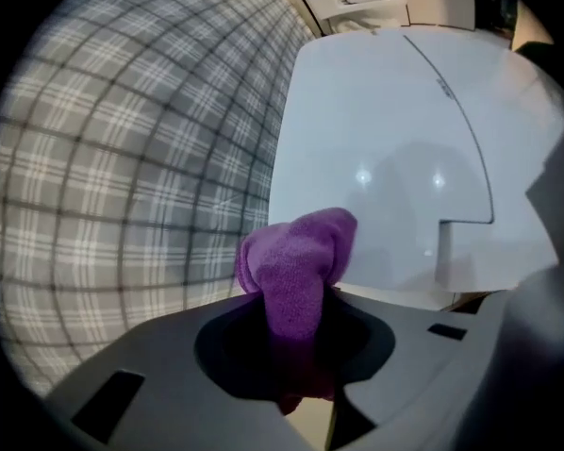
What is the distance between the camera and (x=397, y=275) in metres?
0.078

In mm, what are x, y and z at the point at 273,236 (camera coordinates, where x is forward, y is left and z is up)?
(96, 5, -7)

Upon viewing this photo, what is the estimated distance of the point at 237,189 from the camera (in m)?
0.235

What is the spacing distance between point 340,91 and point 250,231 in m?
0.251

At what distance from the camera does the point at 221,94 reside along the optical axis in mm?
174

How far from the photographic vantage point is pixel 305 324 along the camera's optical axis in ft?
0.244

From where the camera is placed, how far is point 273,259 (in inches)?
3.29

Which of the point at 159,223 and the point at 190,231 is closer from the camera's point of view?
the point at 159,223

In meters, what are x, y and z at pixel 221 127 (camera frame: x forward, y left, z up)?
(0.190, 0.099, 0.155)

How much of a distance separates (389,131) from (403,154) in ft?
0.080

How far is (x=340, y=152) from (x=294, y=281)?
0.107 m

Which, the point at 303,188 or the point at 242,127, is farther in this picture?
the point at 242,127

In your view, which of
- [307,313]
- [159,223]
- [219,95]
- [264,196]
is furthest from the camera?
[264,196]

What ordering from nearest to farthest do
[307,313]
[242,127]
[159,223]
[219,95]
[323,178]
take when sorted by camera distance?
[307,313] < [323,178] < [159,223] < [219,95] < [242,127]

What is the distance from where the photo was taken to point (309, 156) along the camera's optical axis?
120mm

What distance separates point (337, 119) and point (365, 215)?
97 mm

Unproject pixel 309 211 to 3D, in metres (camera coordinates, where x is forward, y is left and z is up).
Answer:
(0.115, -0.023, 0.011)

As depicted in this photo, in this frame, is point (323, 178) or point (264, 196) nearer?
point (323, 178)

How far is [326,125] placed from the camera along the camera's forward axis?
0.375 ft

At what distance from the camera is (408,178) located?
0.256 feet

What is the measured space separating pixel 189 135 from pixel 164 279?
0.634ft

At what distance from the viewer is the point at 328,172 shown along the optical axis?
0.361ft

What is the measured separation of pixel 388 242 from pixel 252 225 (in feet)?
0.739
